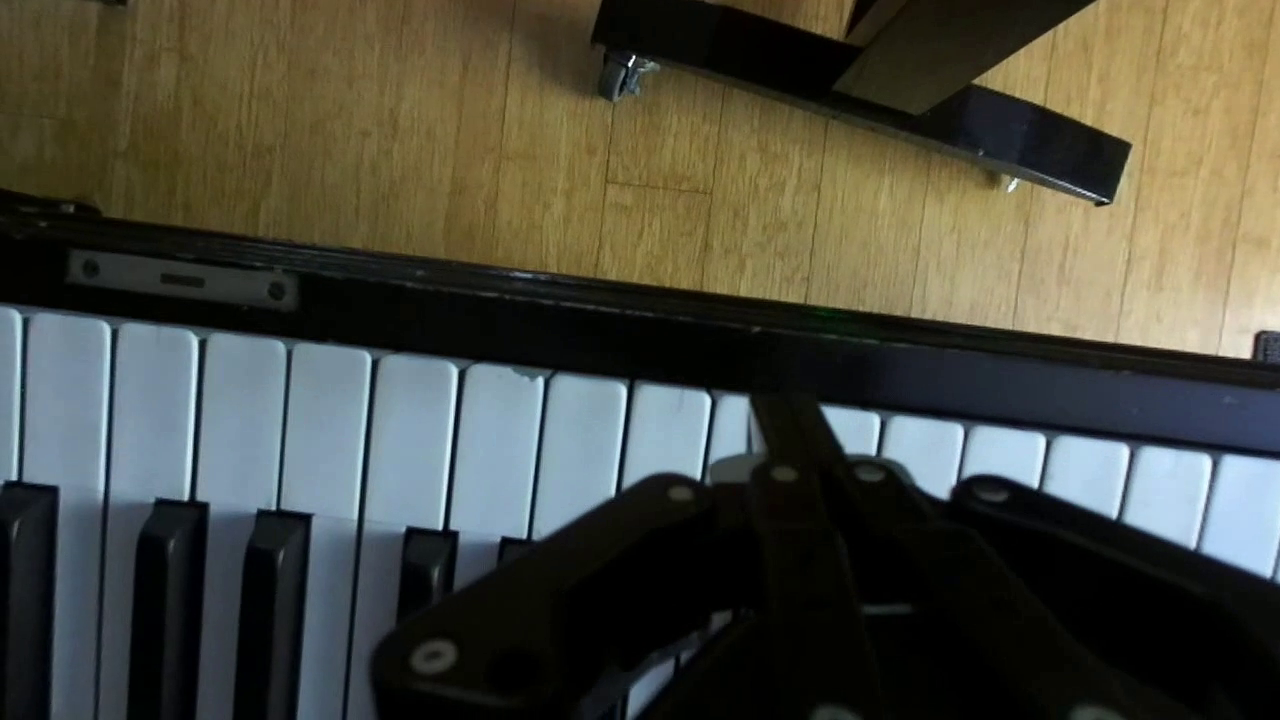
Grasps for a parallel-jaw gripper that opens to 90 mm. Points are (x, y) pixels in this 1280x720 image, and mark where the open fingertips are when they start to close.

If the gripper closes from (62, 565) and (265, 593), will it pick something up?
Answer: No

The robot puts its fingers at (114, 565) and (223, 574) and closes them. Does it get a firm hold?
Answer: Yes

